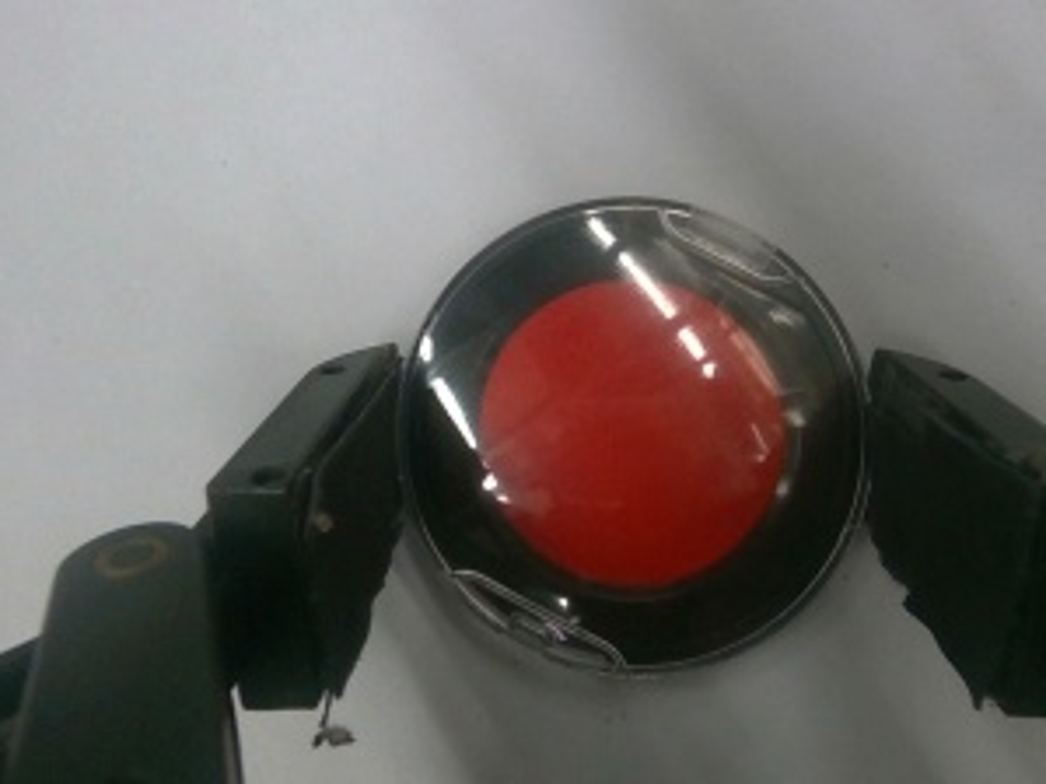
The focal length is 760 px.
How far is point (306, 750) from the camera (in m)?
0.101
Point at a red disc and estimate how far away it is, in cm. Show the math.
Position in the image: (631, 418)
Edge pixels: (522, 323), (740, 541)
Size in the image = √((740 − 522)² + (541 − 323)²) = 308 px
Real size ≈ 3.4 cm
Distance from the camera = focal length × real size / size in the image = 760 × 3.4 / 308 = 8.4 cm
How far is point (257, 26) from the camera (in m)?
0.118
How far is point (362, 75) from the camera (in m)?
0.116
